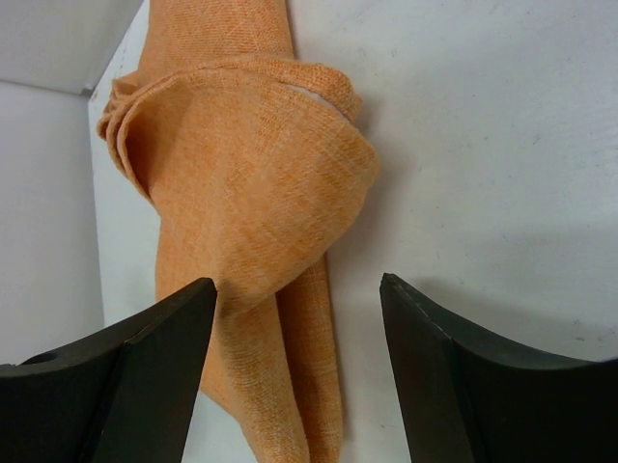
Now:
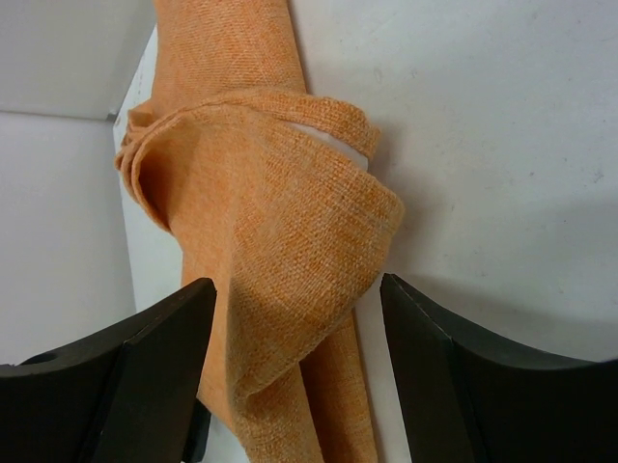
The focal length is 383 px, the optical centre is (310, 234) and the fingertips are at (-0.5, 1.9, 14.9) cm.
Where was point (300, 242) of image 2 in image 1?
[290, 183]
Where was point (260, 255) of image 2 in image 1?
[250, 198]
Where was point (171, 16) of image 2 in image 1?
out of view
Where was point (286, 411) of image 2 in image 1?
[265, 338]
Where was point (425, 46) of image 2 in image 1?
[405, 30]
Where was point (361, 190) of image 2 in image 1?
[346, 139]
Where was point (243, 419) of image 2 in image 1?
[228, 338]
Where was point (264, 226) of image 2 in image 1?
[254, 175]
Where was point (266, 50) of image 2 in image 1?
[262, 24]
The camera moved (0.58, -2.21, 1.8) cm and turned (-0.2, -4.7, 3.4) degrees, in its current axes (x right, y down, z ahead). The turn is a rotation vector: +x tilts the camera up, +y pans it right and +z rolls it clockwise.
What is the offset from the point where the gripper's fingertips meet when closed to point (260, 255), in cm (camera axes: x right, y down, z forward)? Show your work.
In image 1: (250, 198)
Lens distortion: small
Without the rotation = (250, 198) rotated by (0.2, 4.7, -3.4) degrees = (280, 200)
Shift in y = 200 - 255 = -55 px
Pixels from centre = 200 - 234 = -34 px
Depth = (focal length · move down - pixels from centre · move ahead) / shift = (383 · (-2.21) - (-34) · 1.8) / (-55) = (-846.43 - (-61.2)) / (-55) = -785.23 / (-55) = 14.3 cm
Right of the camera = (x - centre x) · depth / focal length = (260 - 310) · 14.3 / 383 = -1.9 cm
Down from the camera = (y - centre y) · depth / focal length = (255 - 234) · 14.3 / 383 = 0.8 cm
Offset = (right, down, depth) - fingertips = (-1.9, 0.8, 14.3) - (-0.5, 1.9, 14.9) = (-1.4, -1.1, -0.6) cm
Between the fingers? maybe
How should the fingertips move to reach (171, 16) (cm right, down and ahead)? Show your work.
In image 1: out of view, so can't triangulate
Depth ≈ 25.8 cm
Right of the camera ≈ -9.5 cm
Down from the camera ≈ -14.9 cm
Offset = (right, down, depth) - fingertips = (-9.5, -14.9, 25.8) - (-0.5, 1.9, 14.9) = (-9.0, -16.8, 10.9) cm
Between the fingers? no
